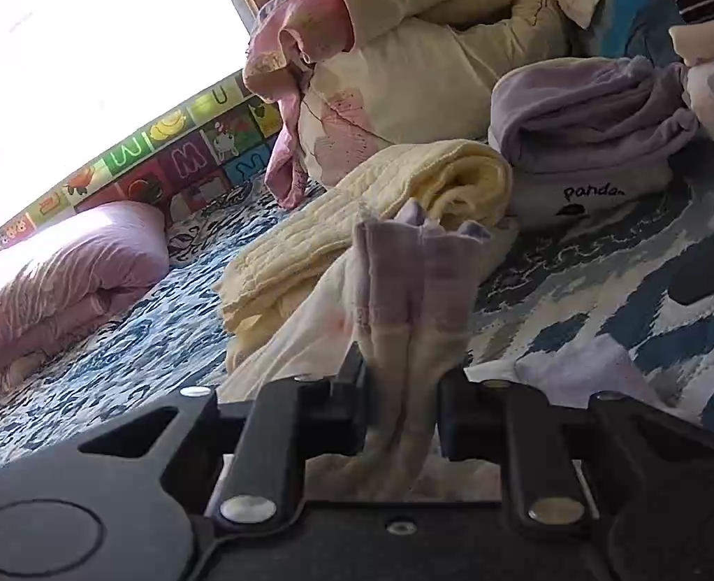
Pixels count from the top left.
Of pixel (30, 173) and pixel (518, 112), which lies nearer to the camera? Answer: pixel (518, 112)
Of pixel (410, 272) and pixel (593, 215), which lies nearer to the camera? Answer: pixel (410, 272)
Of pixel (682, 473) and pixel (503, 65), which lies nearer to the camera? Answer: pixel (682, 473)
Estimate depth: pixel (121, 12). Answer: 59.7 inches
Please determine how far apart pixel (518, 112) and pixel (503, 65) are. Answer: 15.8 inches
What is the Euclidean distance between pixel (593, 215) and pixel (682, 473)? Answer: 14.1 inches
